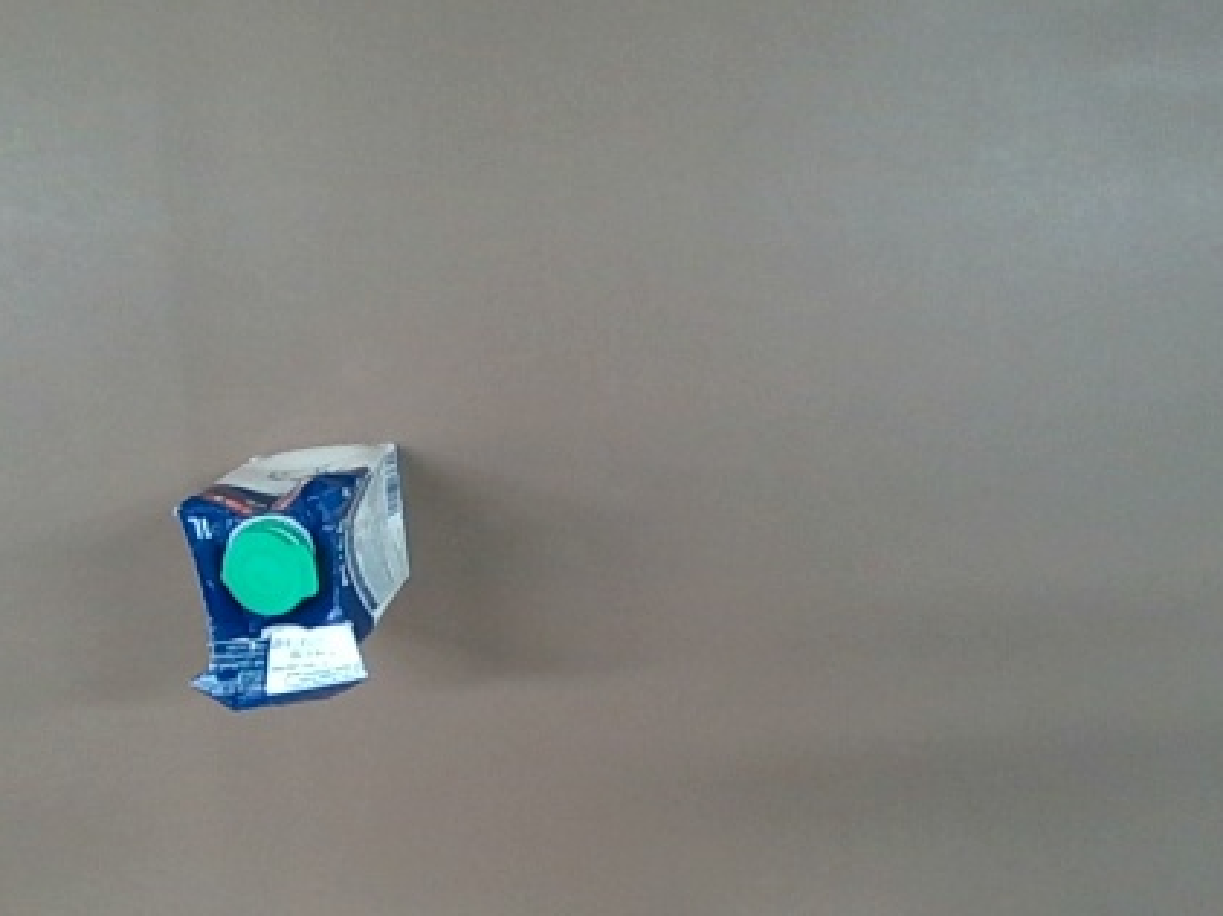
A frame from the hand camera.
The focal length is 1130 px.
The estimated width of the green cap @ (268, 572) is 1.3 in.
